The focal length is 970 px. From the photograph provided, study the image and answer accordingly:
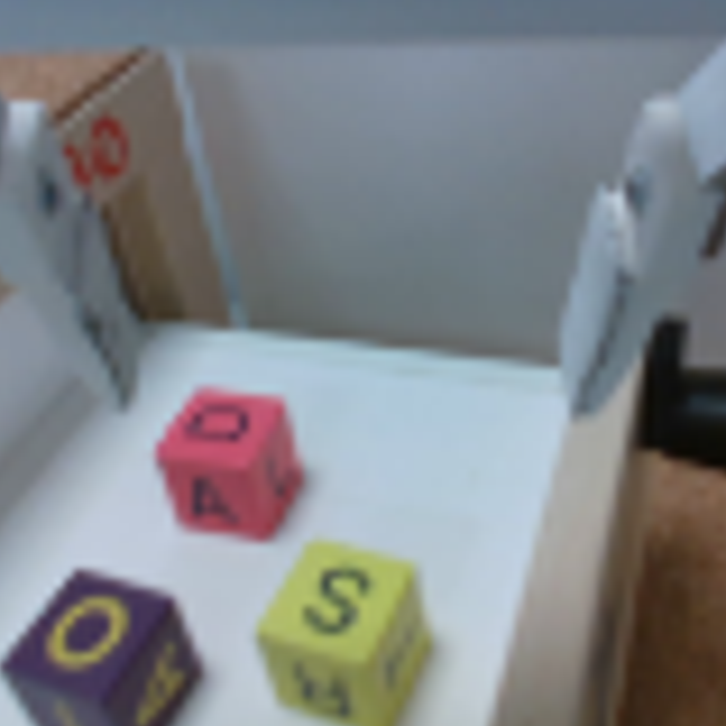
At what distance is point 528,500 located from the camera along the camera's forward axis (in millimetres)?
325

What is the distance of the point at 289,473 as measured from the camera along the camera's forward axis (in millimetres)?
333

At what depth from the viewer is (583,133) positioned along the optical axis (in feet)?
1.401

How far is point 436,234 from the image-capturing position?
0.488 m

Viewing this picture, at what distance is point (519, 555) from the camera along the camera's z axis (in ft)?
1.010

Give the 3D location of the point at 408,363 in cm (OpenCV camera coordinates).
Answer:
(1.9, 0.0, 39.0)

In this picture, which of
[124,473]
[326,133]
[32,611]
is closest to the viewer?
[32,611]

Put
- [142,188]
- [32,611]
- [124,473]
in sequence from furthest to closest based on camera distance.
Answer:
[142,188] > [124,473] > [32,611]

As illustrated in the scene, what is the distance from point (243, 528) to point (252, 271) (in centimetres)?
25.0

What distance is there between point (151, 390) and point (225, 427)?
0.090 meters

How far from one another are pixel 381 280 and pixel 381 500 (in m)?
0.207

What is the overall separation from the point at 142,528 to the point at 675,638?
226 millimetres

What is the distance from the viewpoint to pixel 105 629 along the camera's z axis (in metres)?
0.261

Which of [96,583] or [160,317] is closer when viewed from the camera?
[96,583]

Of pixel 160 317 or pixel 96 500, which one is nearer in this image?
pixel 96 500

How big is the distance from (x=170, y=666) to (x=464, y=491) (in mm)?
115

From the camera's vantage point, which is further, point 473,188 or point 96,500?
point 473,188

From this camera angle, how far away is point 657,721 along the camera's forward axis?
378 millimetres

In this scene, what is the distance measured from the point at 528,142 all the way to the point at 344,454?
17.9 centimetres

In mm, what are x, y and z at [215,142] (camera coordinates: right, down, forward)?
(-76, -115, 503)

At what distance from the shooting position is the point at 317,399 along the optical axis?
38.0cm

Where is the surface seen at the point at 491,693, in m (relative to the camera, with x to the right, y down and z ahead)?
(0.036, 0.093, 0.271)

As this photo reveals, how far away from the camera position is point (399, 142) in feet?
1.520
